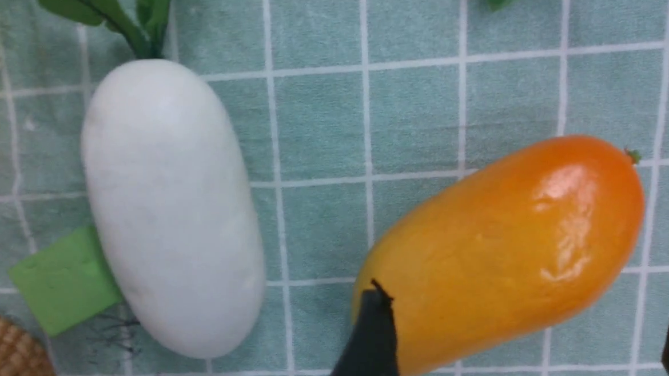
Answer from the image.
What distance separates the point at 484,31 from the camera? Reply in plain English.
Roughly 21.3cm from the viewpoint.
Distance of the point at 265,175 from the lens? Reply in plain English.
About 23.1cm from the camera.
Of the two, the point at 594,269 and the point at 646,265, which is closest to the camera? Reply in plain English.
The point at 594,269 is closer to the camera.
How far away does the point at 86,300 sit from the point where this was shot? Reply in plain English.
It's 21.1cm away.
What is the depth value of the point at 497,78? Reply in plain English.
Its depth is about 21.6cm.
